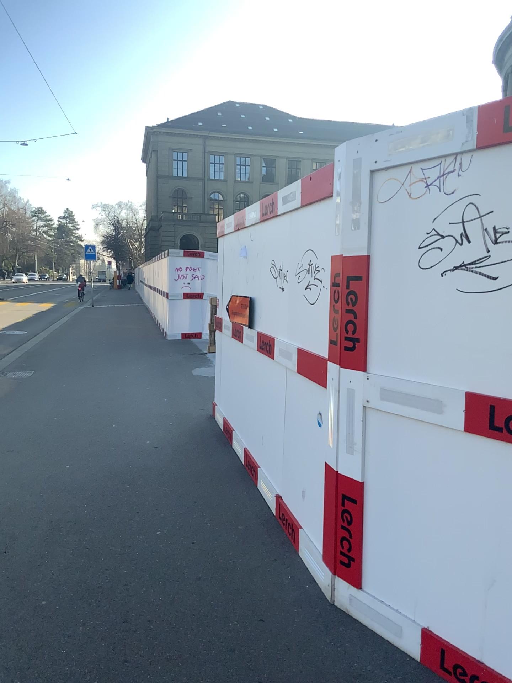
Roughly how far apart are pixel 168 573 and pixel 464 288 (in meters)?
2.05

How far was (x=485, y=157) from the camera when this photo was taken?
6.43 feet

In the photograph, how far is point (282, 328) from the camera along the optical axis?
3559 millimetres

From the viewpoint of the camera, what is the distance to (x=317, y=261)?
3.00m

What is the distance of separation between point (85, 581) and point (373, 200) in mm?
2302

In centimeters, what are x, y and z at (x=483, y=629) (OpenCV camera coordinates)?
(83, 107, 205)

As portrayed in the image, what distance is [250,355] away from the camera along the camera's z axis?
4391 millimetres

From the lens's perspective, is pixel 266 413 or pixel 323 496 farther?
pixel 266 413

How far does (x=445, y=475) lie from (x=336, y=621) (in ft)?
3.01

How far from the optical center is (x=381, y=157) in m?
2.29

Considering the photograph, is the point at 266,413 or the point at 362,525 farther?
the point at 266,413

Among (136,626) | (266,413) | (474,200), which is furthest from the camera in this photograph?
(266,413)

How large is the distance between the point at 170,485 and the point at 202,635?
176cm

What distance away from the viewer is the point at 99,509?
3664 mm

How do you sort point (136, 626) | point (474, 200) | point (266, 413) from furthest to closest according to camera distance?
point (266, 413)
point (136, 626)
point (474, 200)

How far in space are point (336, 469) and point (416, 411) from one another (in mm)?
560

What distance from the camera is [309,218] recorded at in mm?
3111

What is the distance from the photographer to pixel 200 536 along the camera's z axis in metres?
3.33

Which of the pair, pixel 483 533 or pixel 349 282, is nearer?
pixel 483 533

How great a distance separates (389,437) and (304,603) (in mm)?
953

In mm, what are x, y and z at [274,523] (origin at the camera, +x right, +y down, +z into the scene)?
(122, 1166, 3486)

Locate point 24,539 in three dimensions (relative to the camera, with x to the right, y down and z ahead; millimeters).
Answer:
(-1326, 1177, 3244)

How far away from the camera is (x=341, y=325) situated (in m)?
2.57
